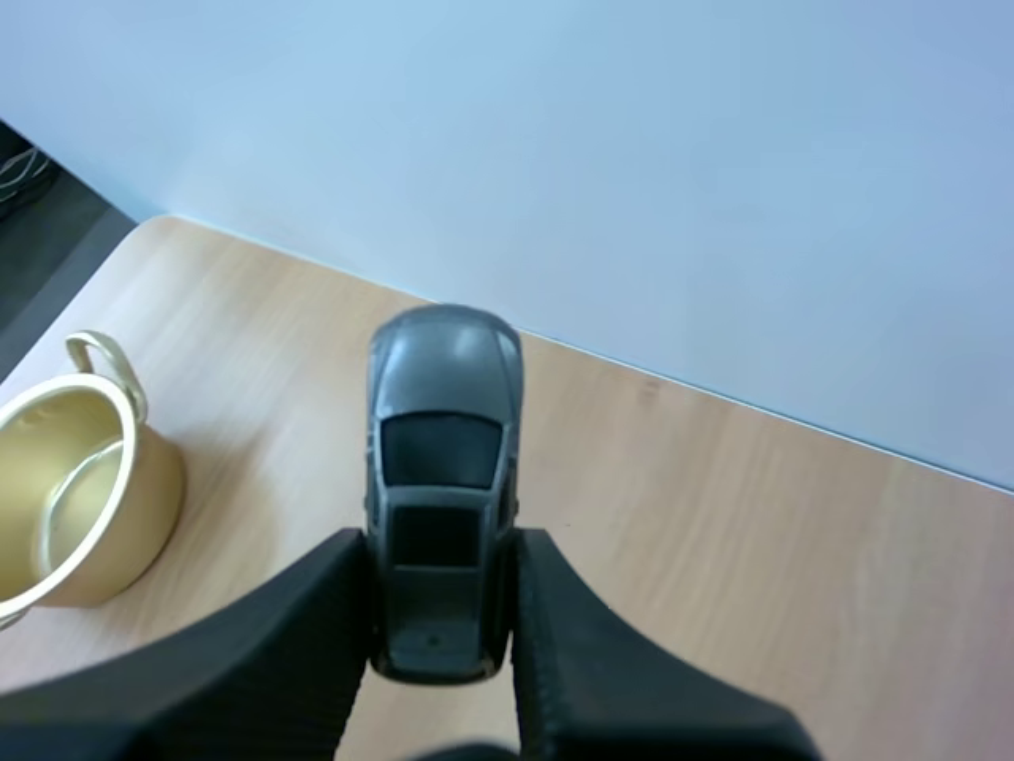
How broad is the grey toy car? Reply in plain English. The grey toy car is approximately 1 in in width.
Of the grey toy car and the pot, which lies nearer to the camera? Reply in plain English. Of the pot and the grey toy car, the one nearer the lens is the grey toy car.
Distance from the pot near (64, 492) to the grey toy car near (442, 476)? Reply in plain English. As the crow flies, the grey toy car to the pot is 19 in.
